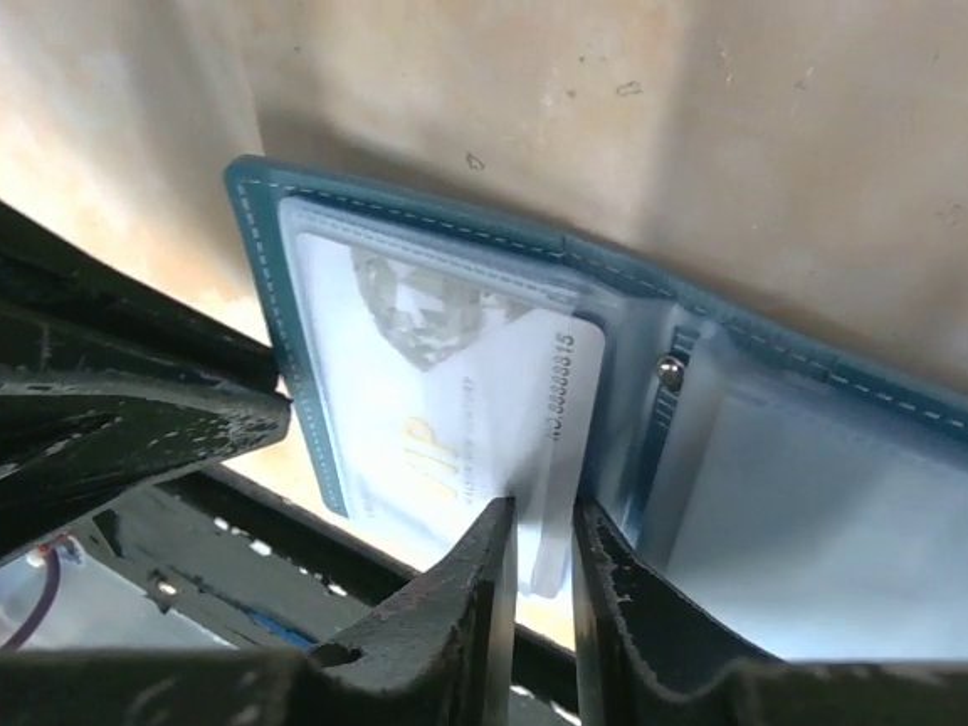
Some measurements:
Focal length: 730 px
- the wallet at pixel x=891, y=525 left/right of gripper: right
